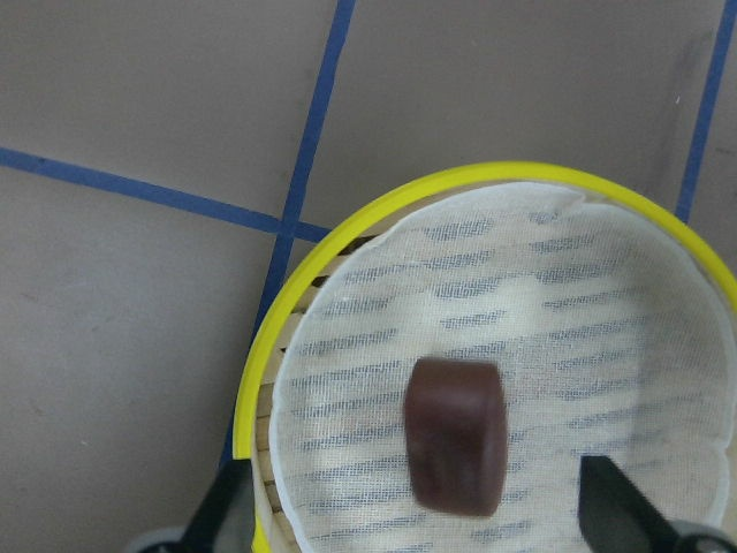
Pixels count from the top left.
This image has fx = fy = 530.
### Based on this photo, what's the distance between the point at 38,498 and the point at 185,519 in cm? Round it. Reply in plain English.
Measured in 3D, the distance from the point at 38,498 to the point at 185,519 is 8 centimetres.

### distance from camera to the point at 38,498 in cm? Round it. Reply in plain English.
The depth at the point at 38,498 is 30 centimetres.

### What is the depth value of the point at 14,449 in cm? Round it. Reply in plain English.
In this image, the depth of the point at 14,449 is roughly 30 centimetres.

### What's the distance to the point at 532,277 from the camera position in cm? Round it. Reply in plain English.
The point at 532,277 has a depth from the camera of 25 centimetres.

